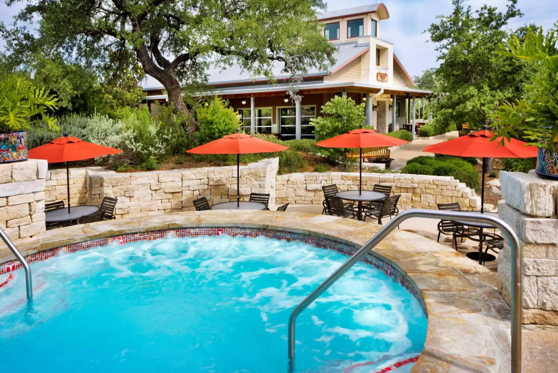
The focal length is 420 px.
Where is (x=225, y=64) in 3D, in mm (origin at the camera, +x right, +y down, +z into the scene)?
(-1728, -3985, 13532)

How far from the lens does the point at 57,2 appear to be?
40.1ft

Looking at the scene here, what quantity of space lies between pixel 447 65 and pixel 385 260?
1452 cm

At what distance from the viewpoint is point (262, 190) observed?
35.1ft

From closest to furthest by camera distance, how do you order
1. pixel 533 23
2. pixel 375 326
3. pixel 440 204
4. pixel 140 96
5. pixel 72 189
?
pixel 375 326
pixel 440 204
pixel 72 189
pixel 533 23
pixel 140 96

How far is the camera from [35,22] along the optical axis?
512 inches

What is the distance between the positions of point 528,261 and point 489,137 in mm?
4781

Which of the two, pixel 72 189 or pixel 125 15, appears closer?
pixel 72 189

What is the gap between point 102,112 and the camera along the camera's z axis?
1694 cm

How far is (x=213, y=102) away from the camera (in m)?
13.2

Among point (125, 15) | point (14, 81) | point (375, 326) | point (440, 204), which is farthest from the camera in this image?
point (125, 15)

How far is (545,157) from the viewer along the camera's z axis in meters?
3.50

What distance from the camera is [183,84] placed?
52.8 ft

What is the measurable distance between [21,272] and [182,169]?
5.47 m

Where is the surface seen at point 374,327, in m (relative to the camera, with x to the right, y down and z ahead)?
(1.08, 1.60, 4.72)

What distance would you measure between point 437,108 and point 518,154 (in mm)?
11530

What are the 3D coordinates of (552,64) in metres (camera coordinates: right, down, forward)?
(2.14, -0.96, 3.27)

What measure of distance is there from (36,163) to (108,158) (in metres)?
5.85

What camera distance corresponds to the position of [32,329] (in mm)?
4851

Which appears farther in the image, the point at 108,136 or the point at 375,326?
the point at 108,136

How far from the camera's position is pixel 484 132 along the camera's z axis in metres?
7.47

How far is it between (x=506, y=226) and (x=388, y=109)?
30128 mm

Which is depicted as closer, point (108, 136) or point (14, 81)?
point (14, 81)
